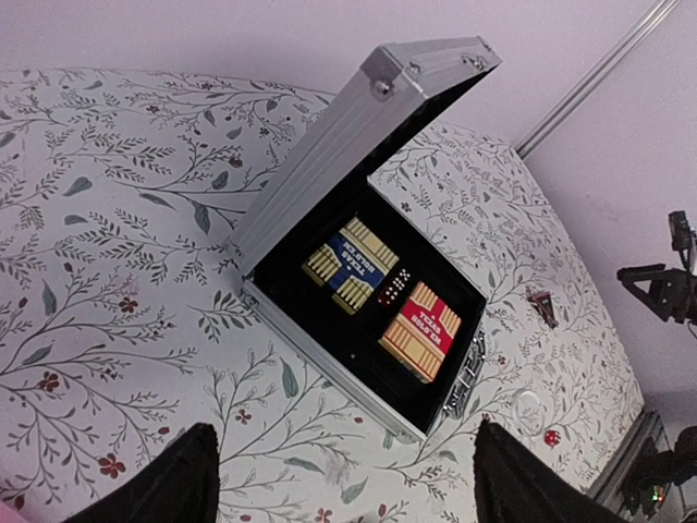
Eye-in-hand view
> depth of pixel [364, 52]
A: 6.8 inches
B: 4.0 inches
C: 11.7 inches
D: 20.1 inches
D
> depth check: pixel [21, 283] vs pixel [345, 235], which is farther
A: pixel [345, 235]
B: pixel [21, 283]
A
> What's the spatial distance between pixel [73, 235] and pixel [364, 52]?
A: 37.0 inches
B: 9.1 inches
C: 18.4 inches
C
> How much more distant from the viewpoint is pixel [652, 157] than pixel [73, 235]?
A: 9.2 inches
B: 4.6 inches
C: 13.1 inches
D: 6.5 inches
C
